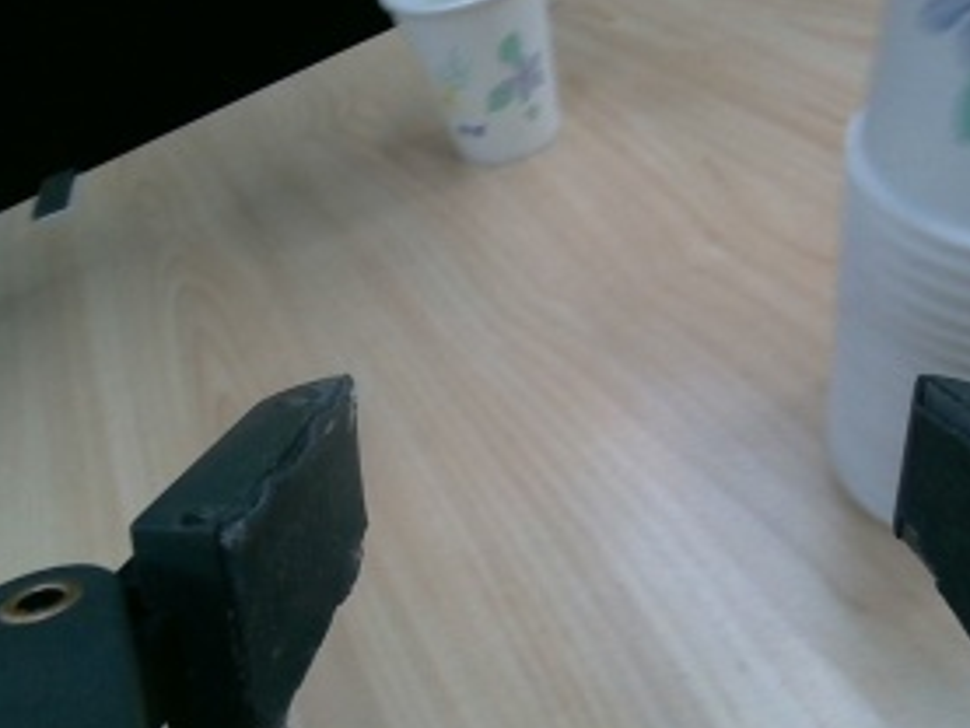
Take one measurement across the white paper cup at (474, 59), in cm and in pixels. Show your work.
True size ≈ 5.7 cm
Endpoints: (423, 66), (552, 49)
Apparent size = √((552 - 423)² + (66 - 49)²) = 130 px
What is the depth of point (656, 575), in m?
0.211
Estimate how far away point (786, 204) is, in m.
0.303
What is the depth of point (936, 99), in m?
0.123
